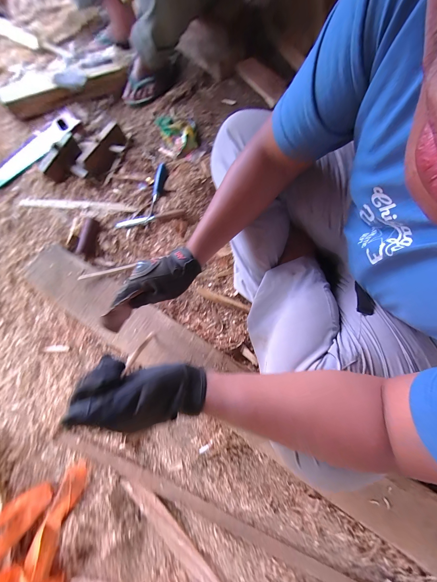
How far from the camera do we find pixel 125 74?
0.824 metres

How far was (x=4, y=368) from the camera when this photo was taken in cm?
59.0

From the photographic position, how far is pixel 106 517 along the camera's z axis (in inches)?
18.82

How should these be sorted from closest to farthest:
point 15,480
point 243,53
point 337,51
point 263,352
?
point 337,51 → point 263,352 → point 15,480 → point 243,53

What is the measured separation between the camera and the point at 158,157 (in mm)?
724

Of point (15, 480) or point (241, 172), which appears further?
point (15, 480)

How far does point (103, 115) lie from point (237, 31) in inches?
20.62

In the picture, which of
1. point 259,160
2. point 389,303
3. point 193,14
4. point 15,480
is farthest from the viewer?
point 193,14

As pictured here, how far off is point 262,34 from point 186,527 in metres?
1.413

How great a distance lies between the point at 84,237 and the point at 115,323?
35.1cm

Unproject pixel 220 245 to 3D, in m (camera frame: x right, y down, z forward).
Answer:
(0.005, -0.088, 0.430)

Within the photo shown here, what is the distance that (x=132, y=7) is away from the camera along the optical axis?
3.452ft

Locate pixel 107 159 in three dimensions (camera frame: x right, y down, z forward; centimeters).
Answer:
(-35.3, -42.0, 71.4)

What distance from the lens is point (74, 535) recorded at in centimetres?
47.0

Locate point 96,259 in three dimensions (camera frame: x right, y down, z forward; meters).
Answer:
(-0.340, -0.088, 0.627)

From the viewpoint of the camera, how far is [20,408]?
1.853 ft

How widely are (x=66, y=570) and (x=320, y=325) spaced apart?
2.350 ft

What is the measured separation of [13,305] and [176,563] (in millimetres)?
726

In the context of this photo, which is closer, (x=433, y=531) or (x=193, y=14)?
(x=433, y=531)

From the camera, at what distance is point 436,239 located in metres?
0.191

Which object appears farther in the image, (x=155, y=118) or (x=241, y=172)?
(x=155, y=118)

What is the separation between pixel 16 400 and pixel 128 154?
758 millimetres

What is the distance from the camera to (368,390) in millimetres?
269
